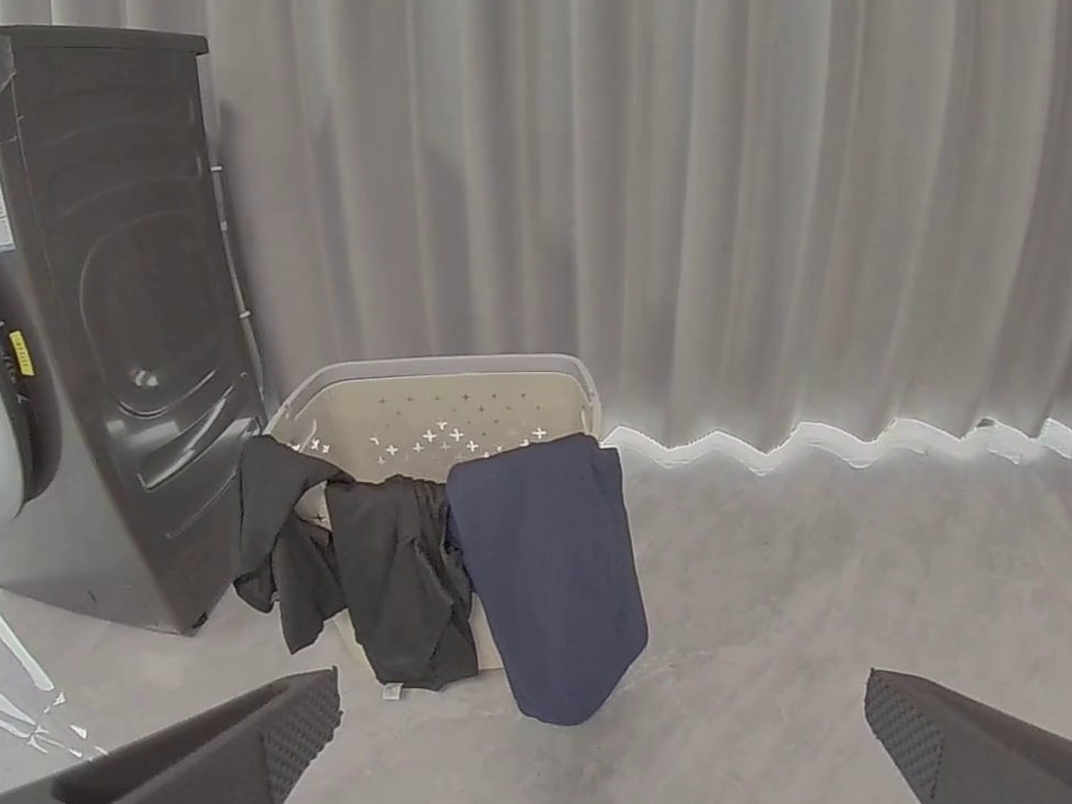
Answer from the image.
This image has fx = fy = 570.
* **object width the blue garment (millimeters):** 161
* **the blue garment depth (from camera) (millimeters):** 548
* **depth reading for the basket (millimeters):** 789
